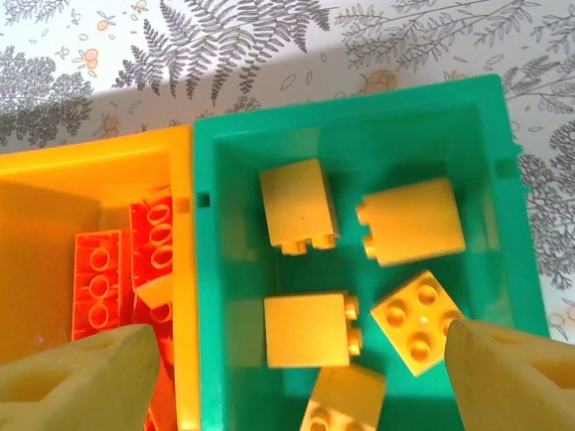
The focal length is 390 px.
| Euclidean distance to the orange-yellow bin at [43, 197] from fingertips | 0.186 meters |
